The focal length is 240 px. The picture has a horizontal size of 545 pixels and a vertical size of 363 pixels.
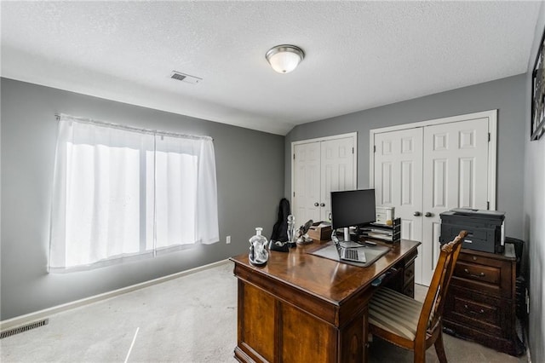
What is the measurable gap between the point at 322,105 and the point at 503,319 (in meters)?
2.88

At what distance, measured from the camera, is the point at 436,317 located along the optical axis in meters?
1.51

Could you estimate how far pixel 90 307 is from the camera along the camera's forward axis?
2561 millimetres

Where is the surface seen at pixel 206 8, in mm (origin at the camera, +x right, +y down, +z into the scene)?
(-414, -1086, 1480)

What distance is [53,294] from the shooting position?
95.8 inches

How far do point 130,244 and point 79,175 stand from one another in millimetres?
956

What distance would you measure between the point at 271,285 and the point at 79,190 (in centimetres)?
235

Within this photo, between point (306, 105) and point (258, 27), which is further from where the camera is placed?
point (306, 105)

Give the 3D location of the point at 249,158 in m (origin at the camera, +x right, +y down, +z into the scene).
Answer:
(-0.42, -0.40, 4.20)

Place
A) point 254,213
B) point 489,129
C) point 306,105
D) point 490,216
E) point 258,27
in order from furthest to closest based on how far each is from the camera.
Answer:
point 254,213
point 306,105
point 489,129
point 490,216
point 258,27

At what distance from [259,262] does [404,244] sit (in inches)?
53.2

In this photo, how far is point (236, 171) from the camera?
13.2ft

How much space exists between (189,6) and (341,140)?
2.94 m

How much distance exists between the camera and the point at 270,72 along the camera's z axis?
239 cm

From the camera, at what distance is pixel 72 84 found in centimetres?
244

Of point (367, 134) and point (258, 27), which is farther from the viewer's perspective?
point (367, 134)

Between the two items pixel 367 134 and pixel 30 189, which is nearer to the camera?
pixel 30 189

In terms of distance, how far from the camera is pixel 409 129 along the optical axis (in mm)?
3162

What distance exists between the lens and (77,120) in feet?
8.27

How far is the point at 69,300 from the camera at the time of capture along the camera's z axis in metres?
2.52

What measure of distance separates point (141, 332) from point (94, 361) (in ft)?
1.24

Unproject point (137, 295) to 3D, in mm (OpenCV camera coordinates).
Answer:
(-1614, 1360, 2826)

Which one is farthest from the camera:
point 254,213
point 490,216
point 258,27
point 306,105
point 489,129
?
point 254,213
